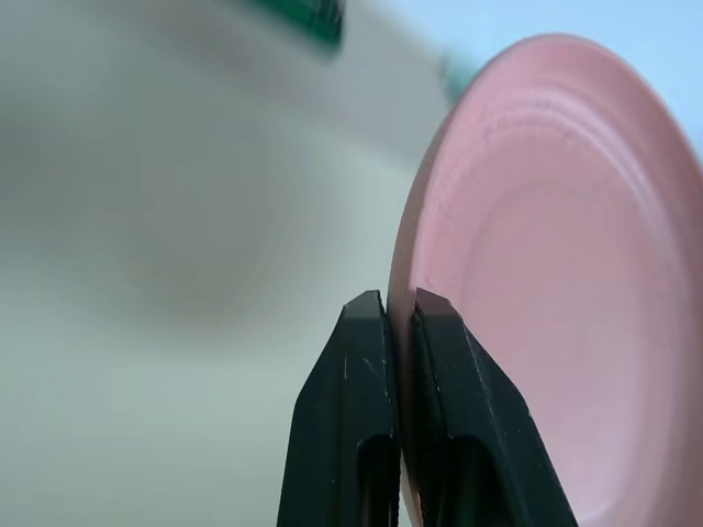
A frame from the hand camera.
What distance separates the spot at pixel 672,332 from the camera?
The spot at pixel 672,332 has a depth from the camera of 0.189 m.

Compute the depth of the spot at pixel 665,350 in camera coordinates.
The distance between the camera and the spot at pixel 665,350 comes out to 0.185 m.

The spot at pixel 604,405 is how far from the camera?
The distance between the camera and the spot at pixel 604,405 comes out to 0.160 m.

Give the 3D distance separating the spot at pixel 564,75 and the spot at pixel 576,311.
In the real scene, the spot at pixel 564,75 and the spot at pixel 576,311 are separated by 0.086 m, point to point.

For this image, determine the depth of the spot at pixel 576,311.
Judging by eye, the spot at pixel 576,311 is 0.158 m from the camera.

